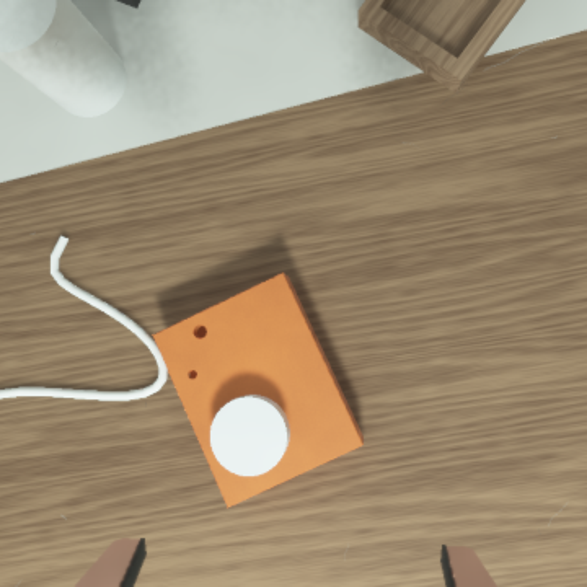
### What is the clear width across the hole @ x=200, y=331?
0.7cm

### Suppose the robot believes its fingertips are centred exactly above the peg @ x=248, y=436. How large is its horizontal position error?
3.6cm

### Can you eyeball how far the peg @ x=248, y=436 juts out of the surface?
1.2cm

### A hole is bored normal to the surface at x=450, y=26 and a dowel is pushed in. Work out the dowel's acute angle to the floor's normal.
0°

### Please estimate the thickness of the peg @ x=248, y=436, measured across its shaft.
3.6cm

